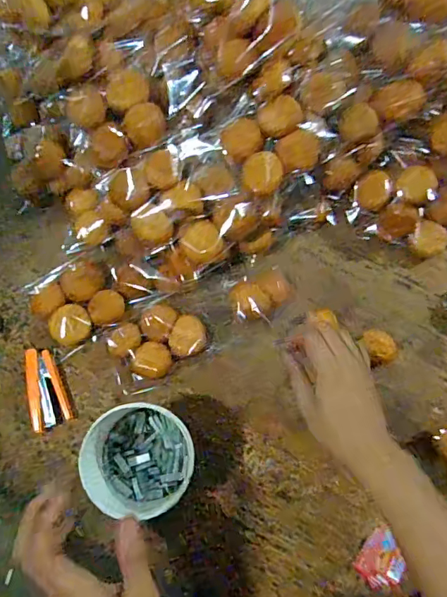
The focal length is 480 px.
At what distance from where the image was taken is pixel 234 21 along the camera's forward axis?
536 millimetres

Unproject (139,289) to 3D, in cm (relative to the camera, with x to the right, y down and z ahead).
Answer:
(-10.7, -1.1, 60.9)

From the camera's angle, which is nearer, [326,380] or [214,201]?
[214,201]

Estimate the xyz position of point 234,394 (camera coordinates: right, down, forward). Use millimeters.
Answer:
(14, 123, 606)

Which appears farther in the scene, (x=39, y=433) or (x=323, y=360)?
(x=323, y=360)

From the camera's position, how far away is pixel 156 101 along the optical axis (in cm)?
58.6

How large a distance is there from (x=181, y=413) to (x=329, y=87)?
1.409 ft

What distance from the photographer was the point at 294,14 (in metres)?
0.509

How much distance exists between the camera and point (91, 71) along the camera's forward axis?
1.927 feet

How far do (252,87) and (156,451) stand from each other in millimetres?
438

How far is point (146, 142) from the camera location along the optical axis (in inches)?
23.02

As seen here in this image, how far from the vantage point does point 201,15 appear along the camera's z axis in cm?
54.9

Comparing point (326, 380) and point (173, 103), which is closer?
point (173, 103)

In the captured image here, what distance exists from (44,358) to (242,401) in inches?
9.99

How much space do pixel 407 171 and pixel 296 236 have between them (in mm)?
167

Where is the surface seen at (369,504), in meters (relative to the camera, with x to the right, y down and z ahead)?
(0.180, 0.255, 0.588)

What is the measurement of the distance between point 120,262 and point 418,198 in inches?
16.01

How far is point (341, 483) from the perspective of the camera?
0.592 m

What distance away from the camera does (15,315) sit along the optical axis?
627 mm

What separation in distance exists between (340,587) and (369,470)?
0.138m

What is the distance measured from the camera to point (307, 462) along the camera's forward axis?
59.6 cm
